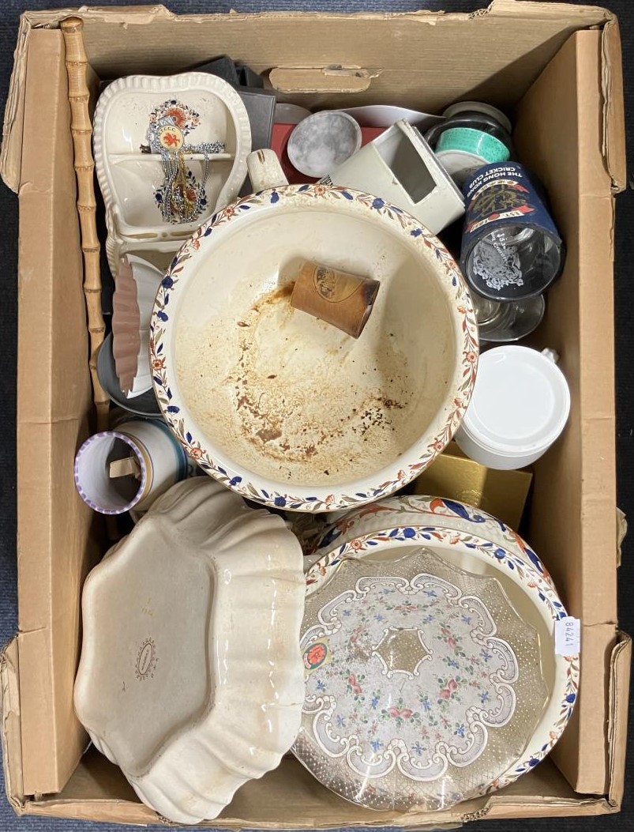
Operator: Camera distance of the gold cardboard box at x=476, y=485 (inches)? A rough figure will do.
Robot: Approx. 36 inches
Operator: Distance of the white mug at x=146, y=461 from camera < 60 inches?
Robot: Yes
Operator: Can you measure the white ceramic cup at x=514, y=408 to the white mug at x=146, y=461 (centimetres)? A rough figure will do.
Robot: Approx. 28 centimetres
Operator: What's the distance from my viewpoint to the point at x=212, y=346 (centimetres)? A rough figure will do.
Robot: Approx. 83 centimetres
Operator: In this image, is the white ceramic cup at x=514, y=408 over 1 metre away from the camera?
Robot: No
